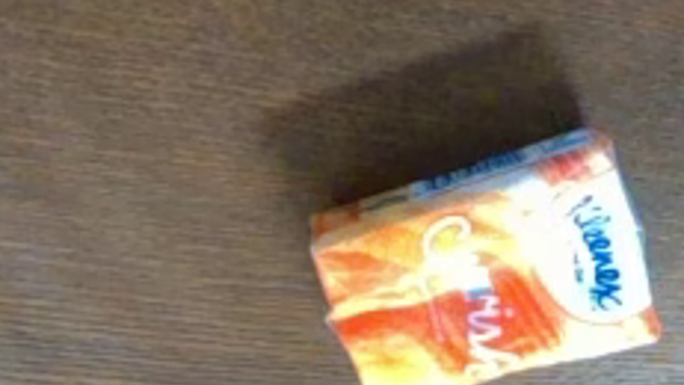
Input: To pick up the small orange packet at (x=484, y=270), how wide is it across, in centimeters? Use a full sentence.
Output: A grasp on the small orange packet at (x=484, y=270) requires a jaw opening of about 5.0 cm.
